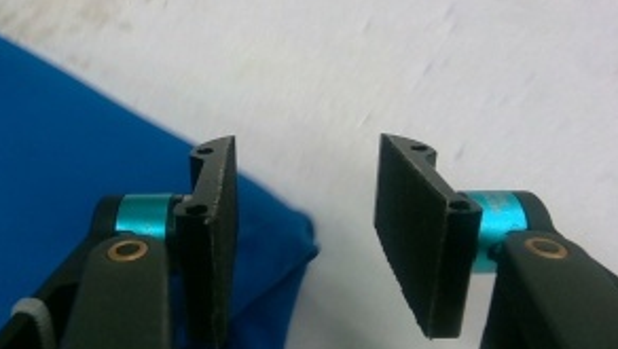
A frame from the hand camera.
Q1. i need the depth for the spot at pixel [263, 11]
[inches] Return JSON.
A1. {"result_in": 6.9}

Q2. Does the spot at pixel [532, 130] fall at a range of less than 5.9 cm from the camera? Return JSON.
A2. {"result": false}

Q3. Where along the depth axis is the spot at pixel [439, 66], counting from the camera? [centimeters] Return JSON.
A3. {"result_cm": 15.6}

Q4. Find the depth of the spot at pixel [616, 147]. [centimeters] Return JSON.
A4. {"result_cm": 13.7}

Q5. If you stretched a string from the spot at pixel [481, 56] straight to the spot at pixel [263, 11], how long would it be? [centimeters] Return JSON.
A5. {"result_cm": 7.9}

